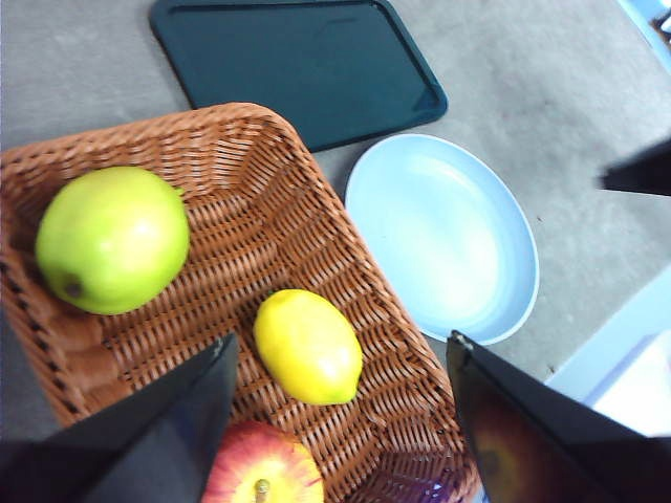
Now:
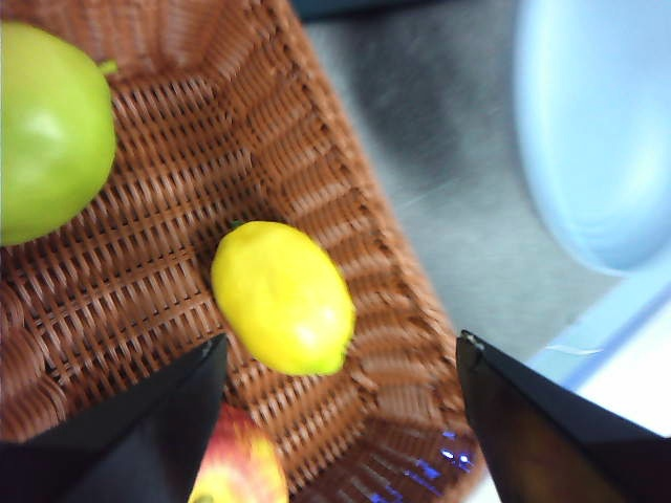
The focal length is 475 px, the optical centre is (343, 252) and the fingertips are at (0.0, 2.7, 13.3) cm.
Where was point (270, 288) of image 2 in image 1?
[298, 335]
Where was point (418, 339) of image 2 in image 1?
[417, 375]
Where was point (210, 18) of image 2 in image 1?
[246, 153]
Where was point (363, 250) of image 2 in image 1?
[367, 309]
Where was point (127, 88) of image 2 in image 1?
[188, 205]
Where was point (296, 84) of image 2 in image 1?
[309, 192]
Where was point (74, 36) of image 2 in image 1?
[157, 173]
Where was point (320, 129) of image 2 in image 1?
[328, 221]
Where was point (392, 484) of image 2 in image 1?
[403, 500]
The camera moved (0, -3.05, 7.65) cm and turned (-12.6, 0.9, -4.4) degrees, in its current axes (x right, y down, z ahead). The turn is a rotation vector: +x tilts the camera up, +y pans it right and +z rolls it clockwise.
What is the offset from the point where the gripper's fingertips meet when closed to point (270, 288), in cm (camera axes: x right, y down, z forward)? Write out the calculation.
Match in image 1: (298, 335)
Lens distortion: small
Corrected for the turn = (298, 335) rotated by (12.6, -0.9, 4.4) degrees = (289, 226)
Shift in y = 226 − 288 = -62 px
Pixels from centre = 226 − 252 = -26 px
Depth = (focal length × move down − pixels from centre × move ahead) / shift = (475 × (-3.05) − (-26) × 7.65) / (-62) = (-1448.75 − (-198.9)) / (-62) = -1249.85 / (-62) = 20.2 cm
Right of the camera = (x − centre x) × depth / focal length = (270 − 343) × 20.2 / 475 = -3.1 cm
Down from the camera = (y − centre y) × depth / focal length = (288 − 252) × 20.2 / 475 = 1.5 cm
Offset = (right, down, depth) − fingertips = (-3.1, 1.5, 20.2) − (0.0, 2.7, 13.3) = (-3.1, -1.2, 6.9) cm
Between the fingers? no
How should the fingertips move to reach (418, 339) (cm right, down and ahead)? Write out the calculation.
Match in image 1: (417, 375)
Lens distortion: small
Corrected for the turn = (417, 375) rotated by (12.6, -0.9, 4.4) degrees = (402, 273)
Shift in y = 273 − 339 = -66 px
Pixels from centre = 273 − 252 = 21 px
Depth = (focal length × move down − pixels from centre × move ahead) / shift = (475 × (-3.05) − 21 × 7.65) / (-66) = (-1448.75 − 160.65) / (-66) = -1609.4 / (-66) = 24.4 cm
Right of the camera = (x − centre x) × depth / focal length = (418 − 343) × 24.4 / 475 = 3.9 cm
Down from the camera = (y − centre y) × depth / focal length = (339 − 252) × 24.4 / 475 = 4.5 cm
Offset = (right, down, depth) − fingertips = (3.9, 4.5, 24.4) − (0.0, 2.7, 13.3) = (3.9, 1.8, 11.1) cm
Between the fingers? no
